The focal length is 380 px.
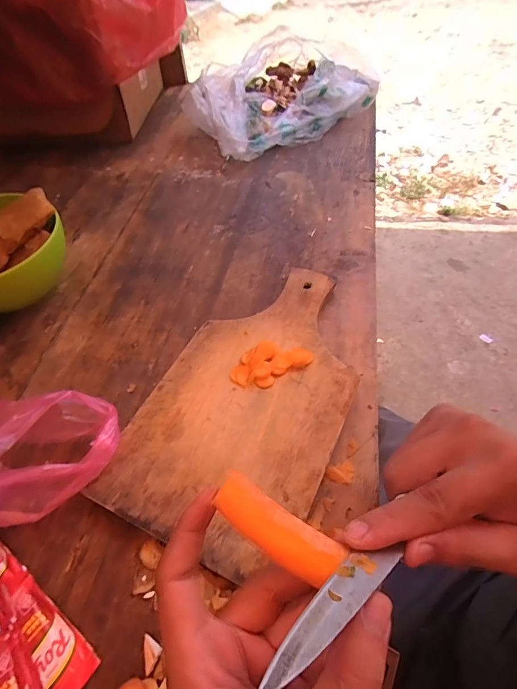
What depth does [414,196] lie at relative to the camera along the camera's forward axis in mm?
1833

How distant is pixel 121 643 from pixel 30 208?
394 mm

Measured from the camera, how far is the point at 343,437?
0.32 metres

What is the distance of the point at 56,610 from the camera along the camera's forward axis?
0.25 meters

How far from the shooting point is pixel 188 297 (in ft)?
1.40

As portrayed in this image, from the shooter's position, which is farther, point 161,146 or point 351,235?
point 161,146

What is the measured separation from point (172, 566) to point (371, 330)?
0.28 meters

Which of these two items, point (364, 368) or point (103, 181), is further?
point (103, 181)

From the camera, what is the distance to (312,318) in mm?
381

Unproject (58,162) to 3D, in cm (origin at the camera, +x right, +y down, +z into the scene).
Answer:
(-31.4, -28.7, 59.0)

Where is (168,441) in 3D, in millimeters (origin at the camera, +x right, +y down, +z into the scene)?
(-74, 80, 309)

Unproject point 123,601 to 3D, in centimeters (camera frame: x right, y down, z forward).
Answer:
(-9.2, 17.6, 25.7)

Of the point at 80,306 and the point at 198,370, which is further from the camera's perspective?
the point at 80,306

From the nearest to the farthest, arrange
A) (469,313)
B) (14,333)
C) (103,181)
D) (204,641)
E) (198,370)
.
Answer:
(204,641)
(198,370)
(14,333)
(103,181)
(469,313)

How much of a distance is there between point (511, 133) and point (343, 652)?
2.67 meters

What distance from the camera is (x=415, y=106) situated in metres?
2.24

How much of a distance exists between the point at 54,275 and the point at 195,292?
0.15 m

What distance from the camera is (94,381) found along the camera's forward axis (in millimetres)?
361

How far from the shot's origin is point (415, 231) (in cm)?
166.5

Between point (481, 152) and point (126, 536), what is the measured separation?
2444 mm

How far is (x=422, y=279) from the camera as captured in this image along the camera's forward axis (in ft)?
4.90

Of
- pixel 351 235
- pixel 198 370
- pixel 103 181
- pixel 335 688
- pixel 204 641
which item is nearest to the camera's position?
pixel 335 688

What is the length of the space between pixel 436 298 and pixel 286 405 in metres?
1.30
